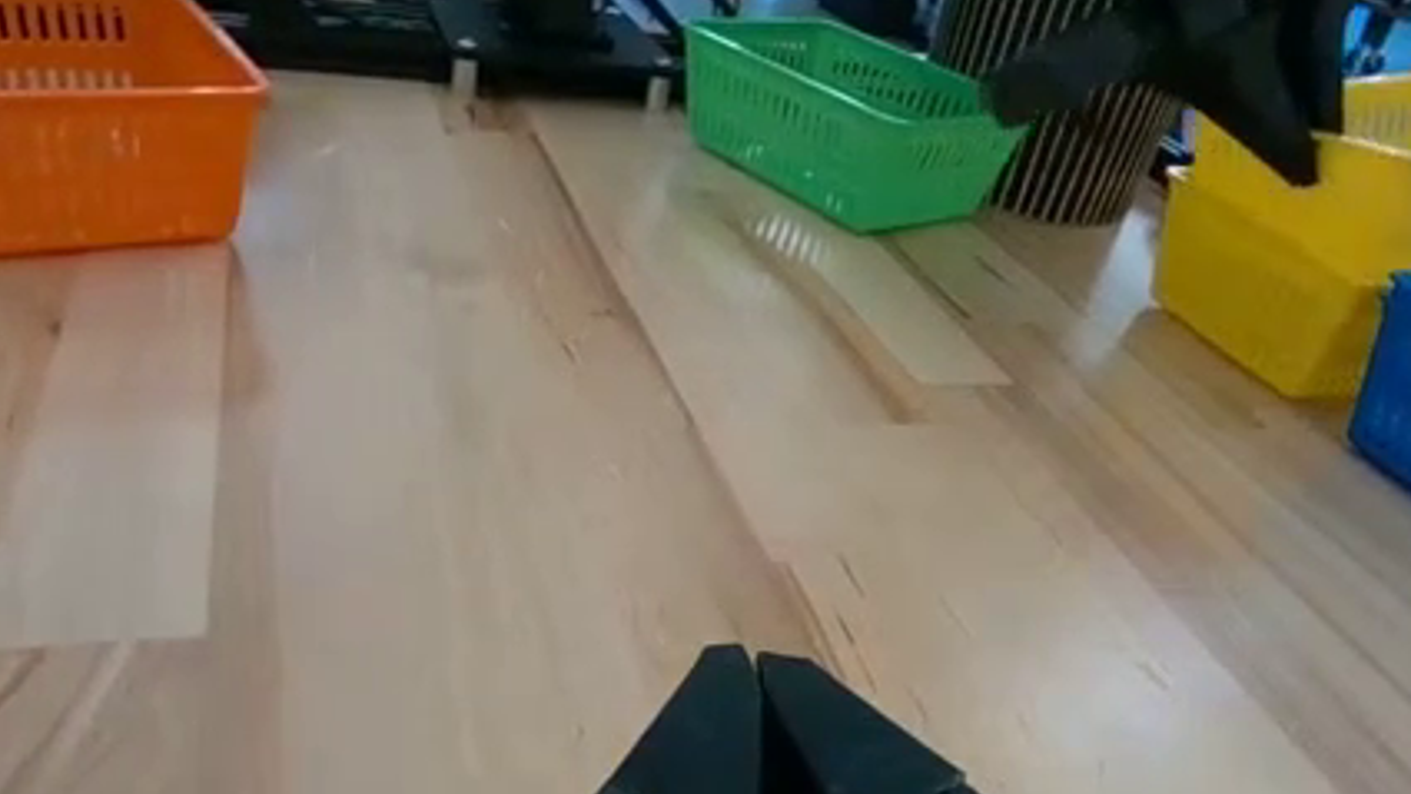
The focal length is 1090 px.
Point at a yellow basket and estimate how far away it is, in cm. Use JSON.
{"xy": [1249, 290], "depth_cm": 44.1}
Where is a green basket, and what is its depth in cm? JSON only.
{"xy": [831, 111], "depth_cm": 47.2}
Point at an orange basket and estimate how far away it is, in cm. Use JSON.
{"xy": [34, 141], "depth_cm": 32.6}
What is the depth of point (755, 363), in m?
0.376
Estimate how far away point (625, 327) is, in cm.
38.2
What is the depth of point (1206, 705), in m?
0.276
